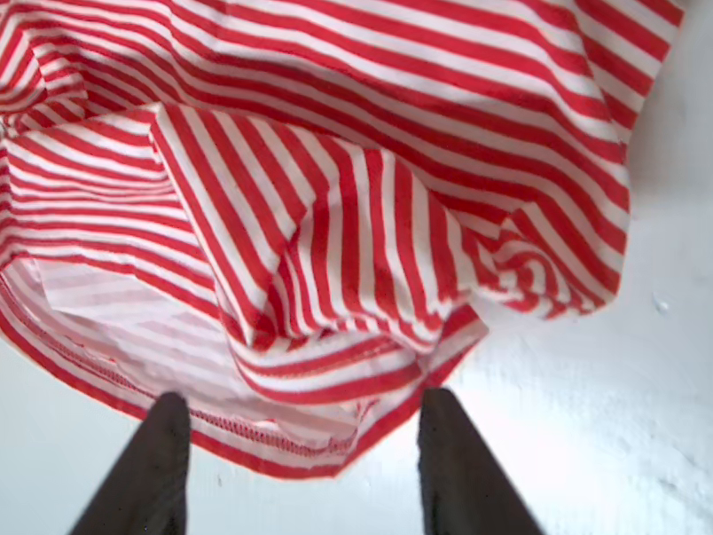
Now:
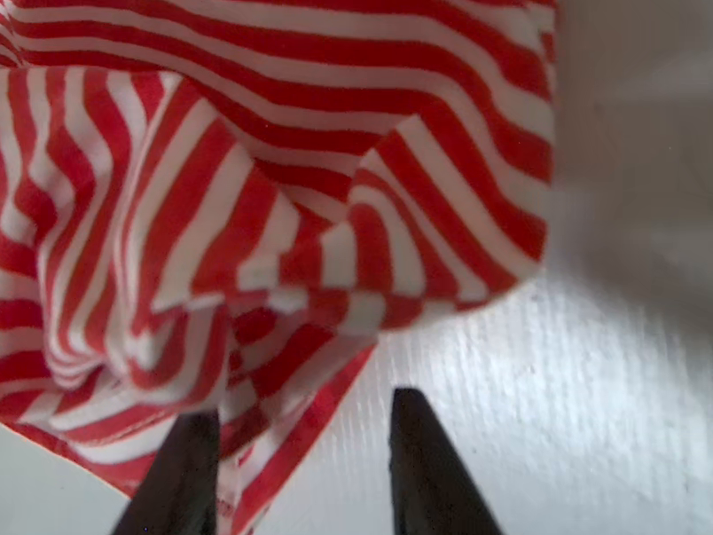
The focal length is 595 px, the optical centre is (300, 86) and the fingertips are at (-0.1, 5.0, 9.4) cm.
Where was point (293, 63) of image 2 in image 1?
[452, 155]
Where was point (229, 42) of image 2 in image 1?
[404, 130]
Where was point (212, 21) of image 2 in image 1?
[392, 114]
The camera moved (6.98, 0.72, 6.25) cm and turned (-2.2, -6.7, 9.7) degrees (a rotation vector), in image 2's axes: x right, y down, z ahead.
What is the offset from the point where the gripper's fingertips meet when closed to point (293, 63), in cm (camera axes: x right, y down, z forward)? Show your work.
Same point in image 1: (452, 155)
Lens distortion: small
Corrected for the turn = (452, 155) rotated by (2.2, 6.7, -9.7) degrees = (536, 101)
Parallax in x = 536 - 293 = 243 px
Pixels from centre = 536 - 300 = 236 px
Depth = (focal length * move right - pixels from centre * move ahead) / parallax = (595 * 6.98 - 236 * 6.25) / 243 = (4153.1 - 1475) / 243 = 2678.1 / 243 = 11.0 cm
Right of the camera = (x - centre x) * depth / focal length = (293 - 300) * 11.0 / 595 = -0.1 cm
Down from the camera = (y - centre y) * depth / focal length = (63 - 86) * 11.0 / 595 = -0.4 cm
Offset = (right, down, depth) - fingertips = (-0.1, -0.4, 11.0) - (-0.1, 5.0, 9.4) = (0.0, -5.4, 1.6) cm
Would closing now pinch that exact spot? no
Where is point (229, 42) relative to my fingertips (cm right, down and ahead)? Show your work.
Same point in image 1: (404, 130)
Lens distortion: small
Corrected for the turn = (404, 130) rotated by (2.2, 6.7, -9.7) degrees = (481, 83)
Parallax in x = 481 - 229 = 252 px
Pixels from centre = 481 - 300 = 181 px
Depth = (focal length * move right - pixels from centre * move ahead) / parallax = (595 * 6.98 - 181 * 6.25) / 252 = (4153.1 - 1131.25) / 252 = 3021.85 / 252 = 12.0 cm
Right of the camera = (x - centre x) * depth / focal length = (229 - 300) * 12.0 / 595 = -1.4 cm
Down from the camera = (y - centre y) * depth / focal length = (42 - 86) * 12.0 / 595 = -0.9 cm
Offset = (right, down, depth) - fingertips = (-1.4, -0.9, 12.0) - (-0.1, 5.0, 9.4) = (-1.3, -5.9, 2.6) cm
Would closing now pinch that exact spot? no
